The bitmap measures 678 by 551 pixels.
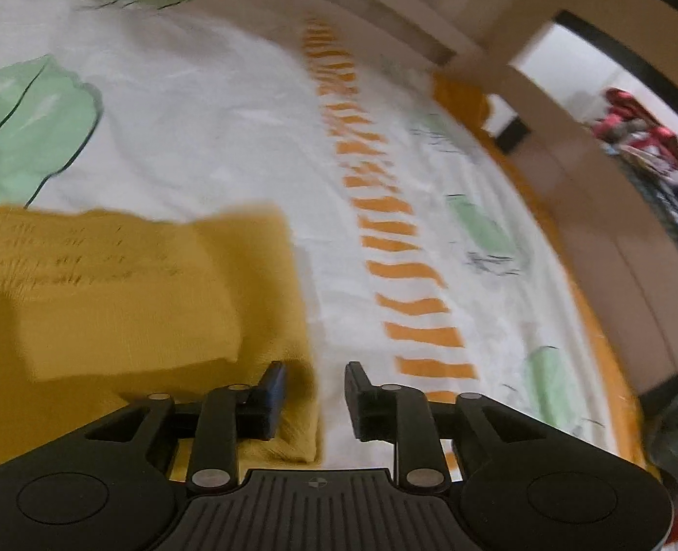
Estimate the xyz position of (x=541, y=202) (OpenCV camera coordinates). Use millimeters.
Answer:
(485, -176, 756)

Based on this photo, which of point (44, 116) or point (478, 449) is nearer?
point (478, 449)

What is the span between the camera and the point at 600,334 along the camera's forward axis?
50.1 cm

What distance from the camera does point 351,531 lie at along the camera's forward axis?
0.155 ft

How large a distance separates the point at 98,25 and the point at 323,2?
619mm

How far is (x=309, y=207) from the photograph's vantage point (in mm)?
327

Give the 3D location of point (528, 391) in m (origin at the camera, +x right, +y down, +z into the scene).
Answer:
(0.219, 0.130, 0.360)

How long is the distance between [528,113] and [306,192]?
2.591ft

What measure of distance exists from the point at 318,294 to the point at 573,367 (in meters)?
0.409

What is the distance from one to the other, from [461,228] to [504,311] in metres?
0.136

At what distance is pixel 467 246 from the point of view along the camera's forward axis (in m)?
0.471

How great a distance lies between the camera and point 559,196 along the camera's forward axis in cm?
71.7

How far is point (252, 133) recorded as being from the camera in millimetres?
349

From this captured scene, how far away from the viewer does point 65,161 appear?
8.21 inches

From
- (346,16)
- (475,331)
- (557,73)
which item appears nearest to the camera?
(475,331)

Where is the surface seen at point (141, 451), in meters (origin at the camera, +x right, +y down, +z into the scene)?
(-0.041, 0.037, 0.061)

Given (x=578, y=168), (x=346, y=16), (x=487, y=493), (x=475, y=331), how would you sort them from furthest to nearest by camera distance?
(x=346, y=16) → (x=578, y=168) → (x=475, y=331) → (x=487, y=493)

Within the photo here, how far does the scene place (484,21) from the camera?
86.5cm

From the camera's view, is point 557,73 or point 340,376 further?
point 557,73

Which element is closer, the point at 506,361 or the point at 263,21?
the point at 506,361

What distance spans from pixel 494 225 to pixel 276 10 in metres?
0.651

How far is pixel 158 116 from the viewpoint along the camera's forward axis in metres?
0.291

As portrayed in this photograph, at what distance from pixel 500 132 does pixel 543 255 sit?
20.22 inches
